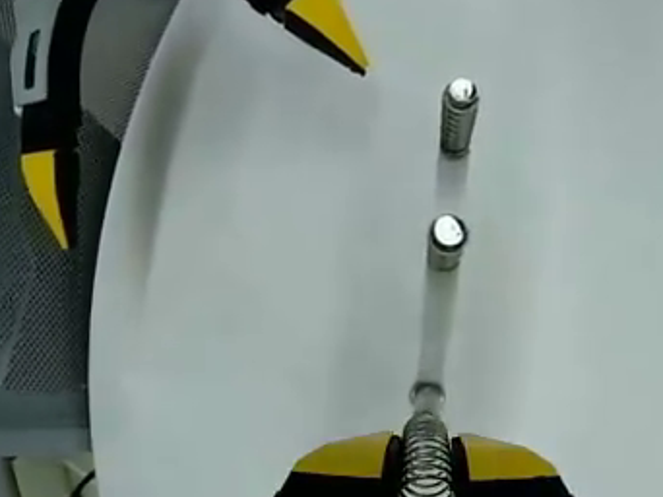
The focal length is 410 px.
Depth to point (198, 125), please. roughly 24.8 cm
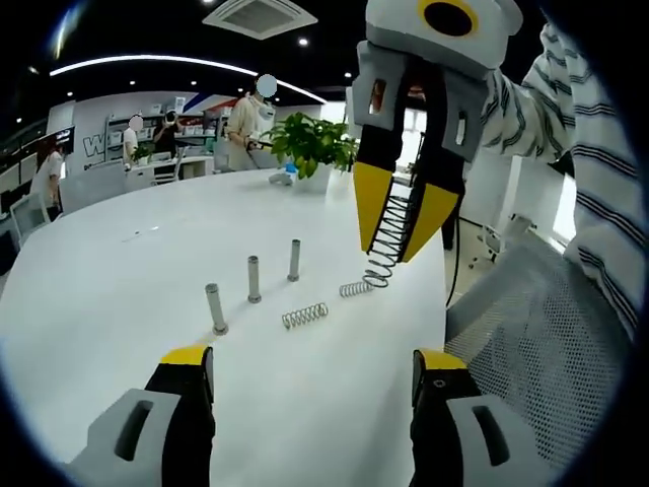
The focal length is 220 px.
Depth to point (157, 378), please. roughly 6.0 cm
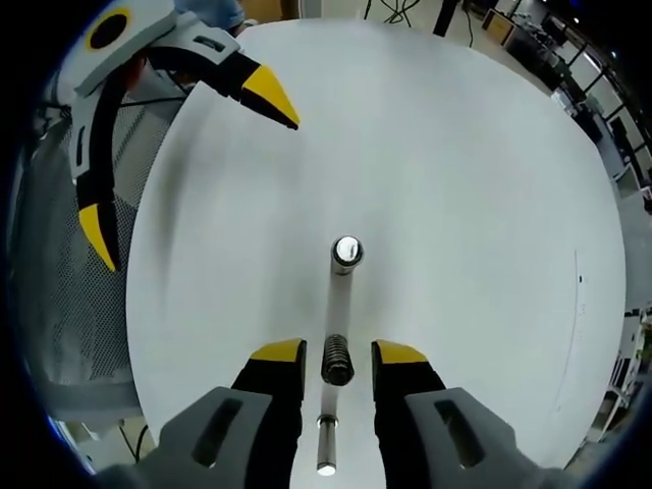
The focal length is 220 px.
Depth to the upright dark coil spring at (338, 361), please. roughly 9.6 cm
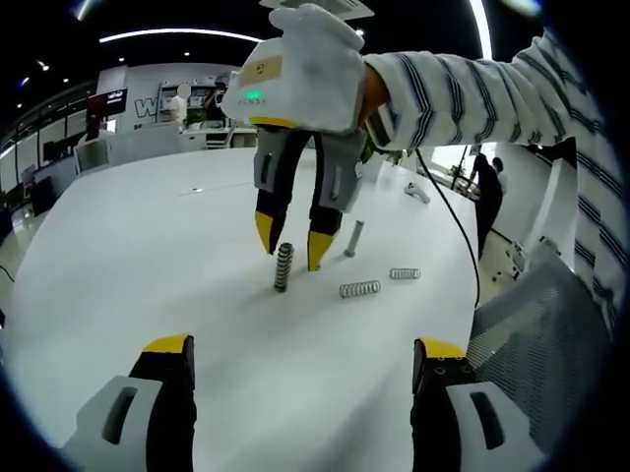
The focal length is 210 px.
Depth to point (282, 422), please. roughly 11.1 cm
